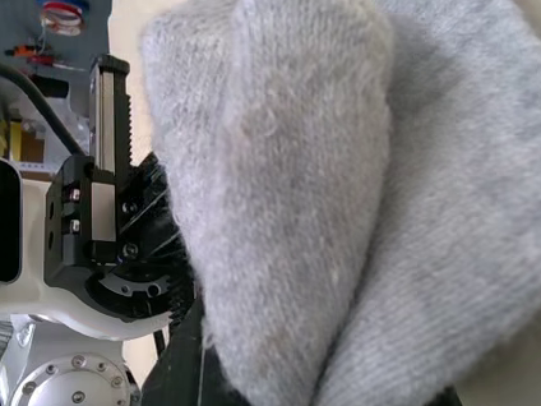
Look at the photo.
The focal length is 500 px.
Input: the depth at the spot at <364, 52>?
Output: Its depth is about 6.6 cm.
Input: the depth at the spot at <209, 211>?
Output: Its depth is about 6.4 cm.
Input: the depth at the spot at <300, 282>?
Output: Its depth is about 5.9 cm.
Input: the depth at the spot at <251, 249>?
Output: Its depth is about 6.0 cm.
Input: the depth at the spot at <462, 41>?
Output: Its depth is about 8.0 cm.
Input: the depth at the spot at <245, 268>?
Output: Its depth is about 6.0 cm.
